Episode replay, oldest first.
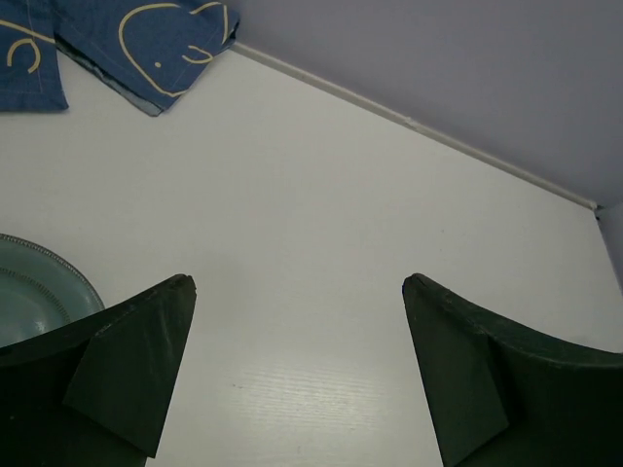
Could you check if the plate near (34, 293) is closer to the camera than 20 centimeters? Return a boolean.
False
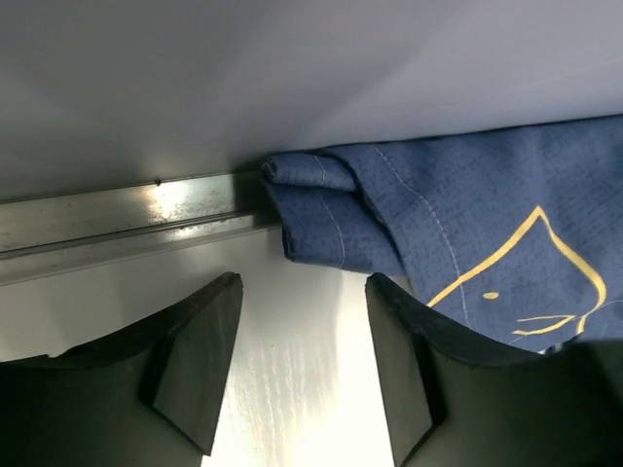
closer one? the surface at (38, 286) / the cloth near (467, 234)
surface at (38, 286)
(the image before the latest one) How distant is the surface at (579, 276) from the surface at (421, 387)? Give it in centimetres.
45.8
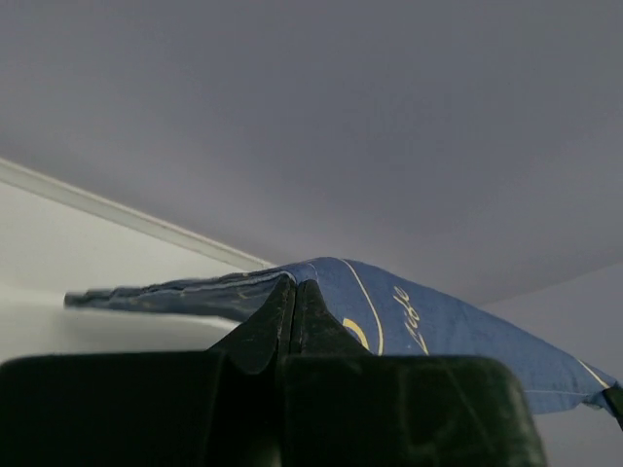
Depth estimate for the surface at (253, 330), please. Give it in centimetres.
8.9
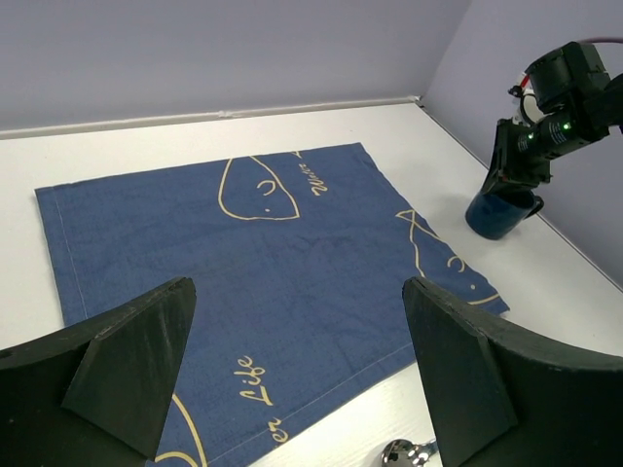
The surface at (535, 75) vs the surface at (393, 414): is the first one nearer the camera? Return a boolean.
False
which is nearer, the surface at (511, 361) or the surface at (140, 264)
surface at (511, 361)
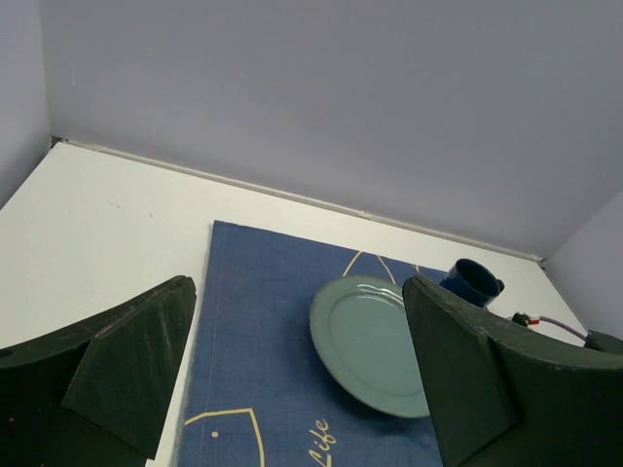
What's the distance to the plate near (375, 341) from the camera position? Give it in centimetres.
56.7
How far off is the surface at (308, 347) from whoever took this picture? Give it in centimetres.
51.9
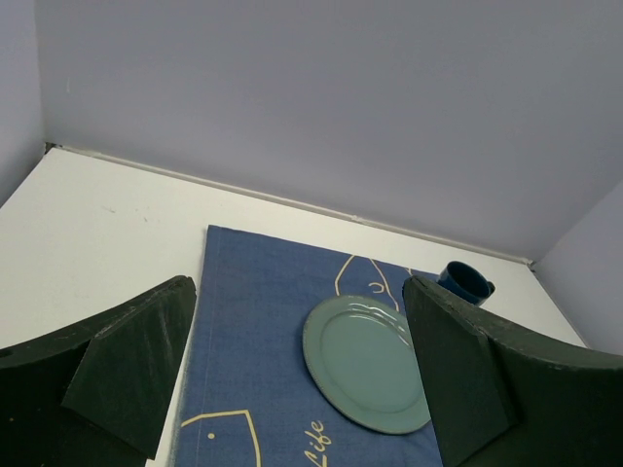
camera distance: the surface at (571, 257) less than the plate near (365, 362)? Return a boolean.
False
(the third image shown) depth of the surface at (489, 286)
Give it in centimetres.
88.0
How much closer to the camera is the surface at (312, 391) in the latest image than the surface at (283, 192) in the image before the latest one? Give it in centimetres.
30.1
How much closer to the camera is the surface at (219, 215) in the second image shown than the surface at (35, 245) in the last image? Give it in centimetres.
31.4
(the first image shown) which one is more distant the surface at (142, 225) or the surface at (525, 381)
surface at (142, 225)
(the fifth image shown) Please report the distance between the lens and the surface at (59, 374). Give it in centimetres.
7.2
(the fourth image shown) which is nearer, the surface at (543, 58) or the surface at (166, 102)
surface at (543, 58)
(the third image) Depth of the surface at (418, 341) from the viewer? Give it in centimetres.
26.1
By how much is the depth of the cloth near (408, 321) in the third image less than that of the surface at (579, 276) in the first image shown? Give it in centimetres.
44.4
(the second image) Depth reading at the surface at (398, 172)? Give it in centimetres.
16.7
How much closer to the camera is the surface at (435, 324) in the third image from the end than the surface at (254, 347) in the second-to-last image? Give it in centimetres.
37.3
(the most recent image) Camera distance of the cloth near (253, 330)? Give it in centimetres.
51.6
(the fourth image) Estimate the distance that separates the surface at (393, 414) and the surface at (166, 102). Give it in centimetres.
60.9
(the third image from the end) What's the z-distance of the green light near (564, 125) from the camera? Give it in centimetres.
47.7
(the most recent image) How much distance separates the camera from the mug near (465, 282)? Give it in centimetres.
69.5
